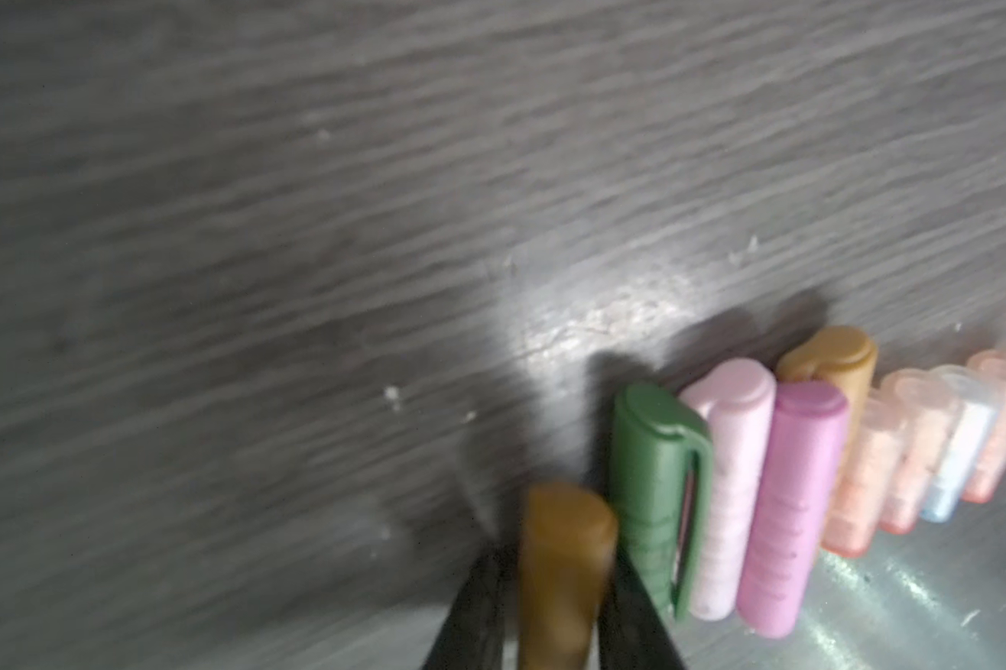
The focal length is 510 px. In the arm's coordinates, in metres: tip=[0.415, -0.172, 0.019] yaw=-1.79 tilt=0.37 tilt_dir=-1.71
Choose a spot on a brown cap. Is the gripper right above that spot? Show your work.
Brown cap: pixel (562, 621)
Where the gripper would land: (543, 592)
Error right in the image ≈ 0.000 m
Error up in the image ≈ 0.005 m, after correcting for the viewing angle (in raw pixels, the point is below the landing spot)
Image right, in the arm's axes = (cos(yaw), sin(yaw)) = (cos(-1.79), sin(-1.79)) = (-0.217, -0.976)
Image up, in the arm's axes = (-sin(yaw), cos(yaw)) = (0.976, -0.217)
Move = error right × image right + error up × image up = 0.000 × (-0.217, -0.976) + 0.005 × (0.976, -0.217) = (0.005, -0.001) m
Goal = tip + move = (0.415, -0.172) + (0.005, -0.001) = (0.420, -0.173) m
Length of the move = √(0.005² + (-0.001)²) = 0.005 m
Lined up (within 0.02 m)? 0.005 < 0.02, so yes
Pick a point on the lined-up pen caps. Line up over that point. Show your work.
Lined-up pen caps: pixel (795, 470)
Where the gripper would land: (543, 592)
Error right in the image ≈ 0.044 m
Error up in the image ≈ 0.021 m
Image right, in the arm's axes = (cos(yaw), sin(yaw)) = (cos(-1.79), sin(-1.79)) = (-0.217, -0.976)
Image up, in the arm's axes = (-sin(yaw), cos(yaw)) = (0.976, -0.217)
Move = error right × image right + error up × image up = 0.044 × (-0.217, -0.976) + 0.021 × (0.976, -0.217) = (0.011, -0.048) m
Goal = tip + move = (0.415, -0.172) + (0.011, -0.048) = (0.426, -0.220) m
Length of the move = √(0.011² + (-0.048)²) = 0.049 m
Lined up to begin with (within 0.02 m)? 0.049 ≥ 0.02, so no
